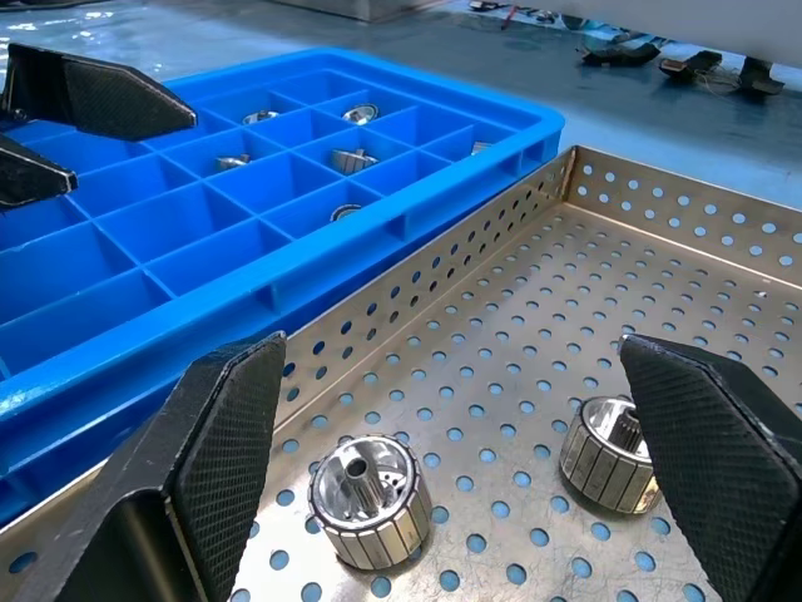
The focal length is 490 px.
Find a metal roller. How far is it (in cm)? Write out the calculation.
Pixel: (369, 494)
Edges: (339, 445), (407, 557)
Apparent size = sqrt((407 - 339)**2 + (557 - 445)**2) = 131 px
Physical size ~ 3.9 cm
Depth = focal length * physical size / apparent size = 490 * 3.9 / 131 = 14.6 cm
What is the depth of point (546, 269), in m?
0.269
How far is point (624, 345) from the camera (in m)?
0.099
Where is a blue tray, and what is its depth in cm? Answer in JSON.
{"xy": [171, 257], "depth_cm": 20.9}
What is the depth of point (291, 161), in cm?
29.1
